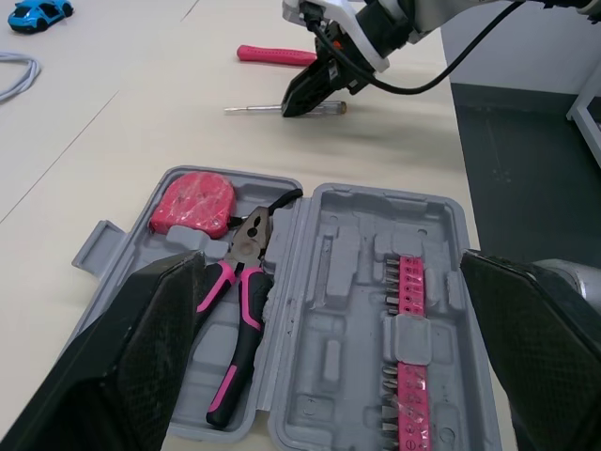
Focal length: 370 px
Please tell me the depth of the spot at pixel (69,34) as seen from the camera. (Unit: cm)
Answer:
approximately 52.8 cm
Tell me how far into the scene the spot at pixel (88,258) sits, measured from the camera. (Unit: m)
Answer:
approximately 0.239 m
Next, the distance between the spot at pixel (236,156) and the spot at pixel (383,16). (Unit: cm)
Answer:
approximately 17.8 cm
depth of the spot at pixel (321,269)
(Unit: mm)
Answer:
approximately 262 mm
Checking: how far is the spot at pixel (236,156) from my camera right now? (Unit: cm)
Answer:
approximately 35.9 cm
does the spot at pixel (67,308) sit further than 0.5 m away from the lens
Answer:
no
